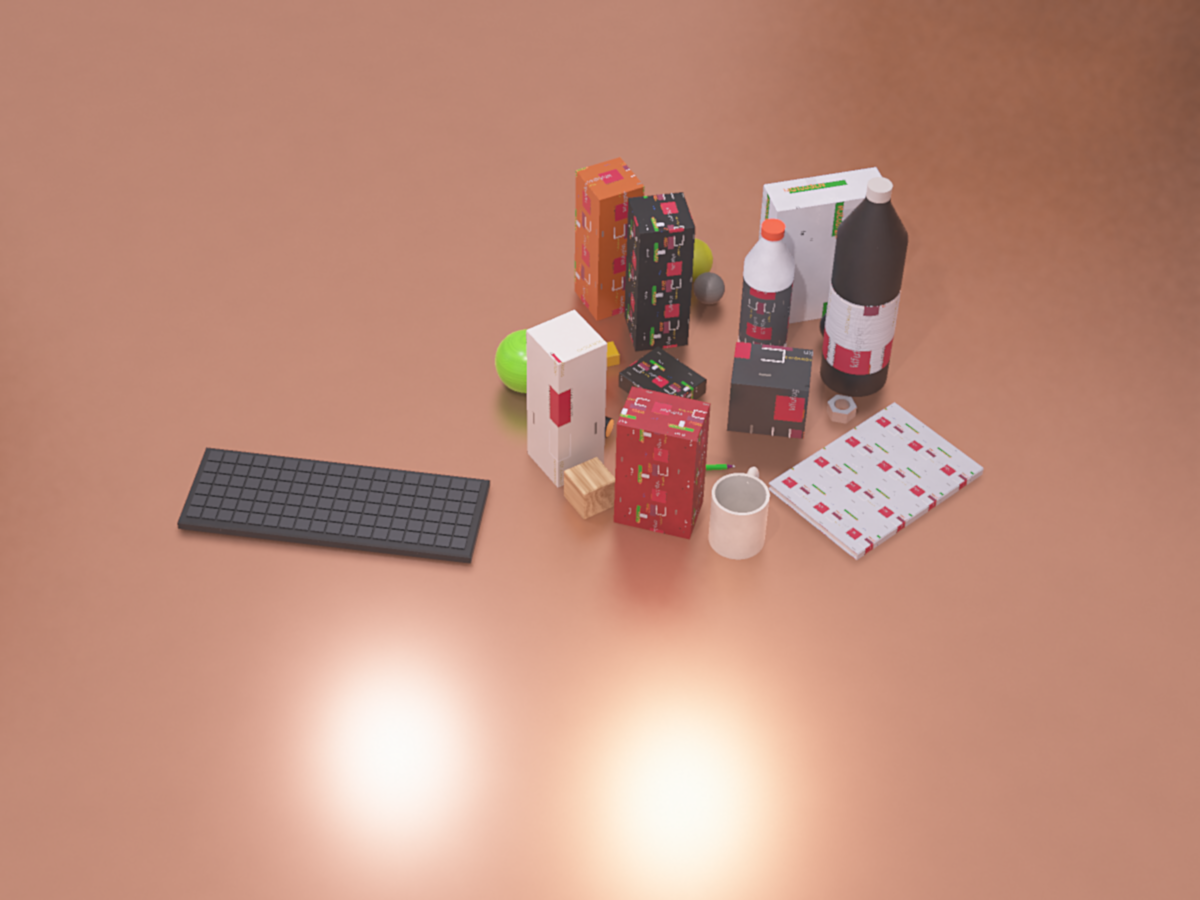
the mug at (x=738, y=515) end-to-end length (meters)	0.10
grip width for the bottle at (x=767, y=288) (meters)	0.06
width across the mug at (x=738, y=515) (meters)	0.06
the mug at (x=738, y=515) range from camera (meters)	2.49
